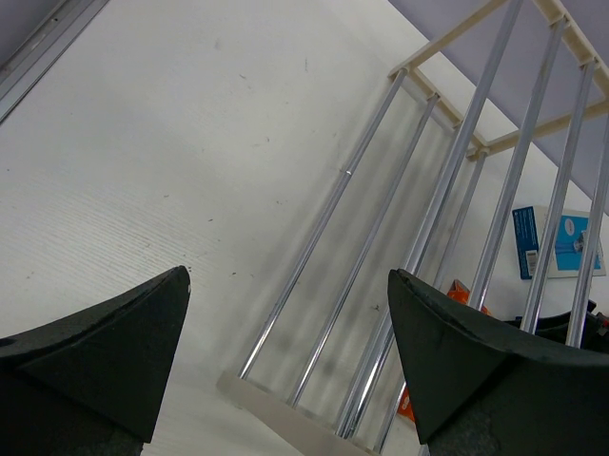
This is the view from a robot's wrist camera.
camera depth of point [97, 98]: 33.2 cm
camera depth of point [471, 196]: 54.4 cm
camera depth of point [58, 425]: 7.0 cm
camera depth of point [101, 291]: 30.9 cm
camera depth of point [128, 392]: 9.8 cm
